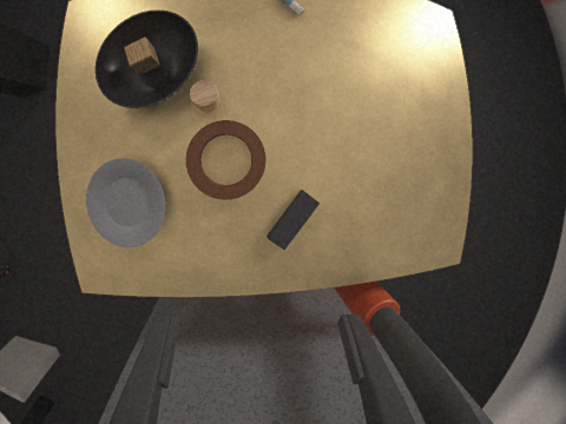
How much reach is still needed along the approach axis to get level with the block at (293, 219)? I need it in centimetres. 25.7
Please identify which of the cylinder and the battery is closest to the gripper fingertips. cylinder
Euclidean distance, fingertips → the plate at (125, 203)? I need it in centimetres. 35.2
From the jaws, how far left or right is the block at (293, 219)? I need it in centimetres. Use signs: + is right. 6.6
